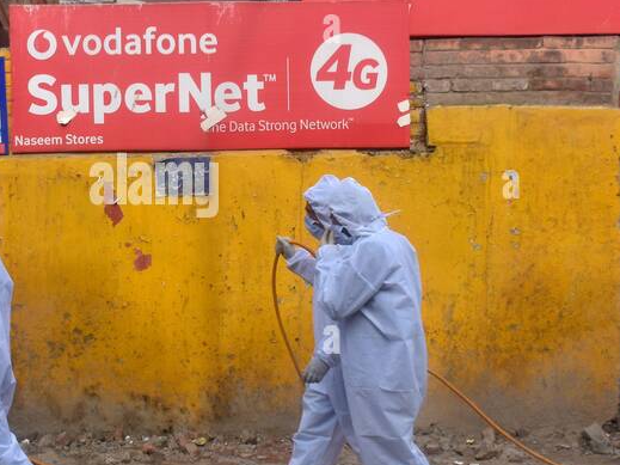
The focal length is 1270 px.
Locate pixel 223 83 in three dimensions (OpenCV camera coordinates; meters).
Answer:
(-0.59, -1.03, 8.70)

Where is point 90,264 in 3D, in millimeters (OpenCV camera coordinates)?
(-1520, 223, 8659)

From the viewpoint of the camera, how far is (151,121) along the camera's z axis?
867 cm

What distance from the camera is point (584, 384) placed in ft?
29.7

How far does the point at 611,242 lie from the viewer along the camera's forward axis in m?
9.07

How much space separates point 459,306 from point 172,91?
2.47m

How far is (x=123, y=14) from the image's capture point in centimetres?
862

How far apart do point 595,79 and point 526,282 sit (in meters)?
1.52

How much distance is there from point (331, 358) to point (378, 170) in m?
2.52

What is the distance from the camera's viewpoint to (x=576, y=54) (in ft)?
30.1

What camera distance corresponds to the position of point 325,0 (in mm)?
8959

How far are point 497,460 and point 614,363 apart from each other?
3.90ft

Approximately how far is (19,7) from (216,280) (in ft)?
7.56

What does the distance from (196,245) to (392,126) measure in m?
1.58

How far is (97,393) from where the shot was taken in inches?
342

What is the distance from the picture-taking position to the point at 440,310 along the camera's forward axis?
29.1ft

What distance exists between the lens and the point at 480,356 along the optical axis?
29.3ft

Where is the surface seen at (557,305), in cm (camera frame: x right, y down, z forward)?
(169, 50, 900)
